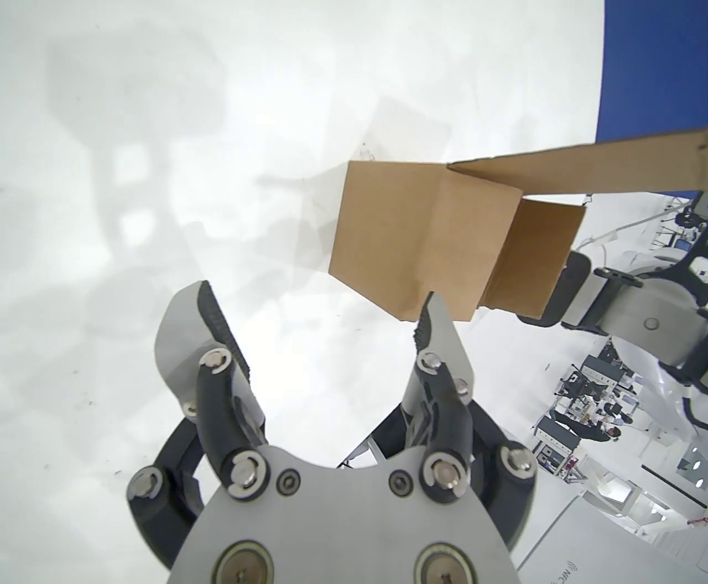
- In this picture, how far from the camera is the point at (x=109, y=517)? Answer in a sentence.
- Along the camera's viewing axis, the point at (x=109, y=517) is 17.5 cm out.
- If I'm looking through this camera, how far away is the point at (x=370, y=419)? Answer in a sentence.
- The depth of the point at (x=370, y=419) is 32.1 cm.
- Which is closer: the point at (x=227, y=254), the point at (x=464, y=478)? Answer in a sentence.
- Between the point at (x=227, y=254) and the point at (x=464, y=478), the one more in the foreground is the point at (x=464, y=478).
- The point at (x=399, y=11) farther than the point at (x=185, y=53) by? Answer in a sentence.
- From the viewpoint, the point at (x=399, y=11) is farther than the point at (x=185, y=53) by approximately 4.2 cm.
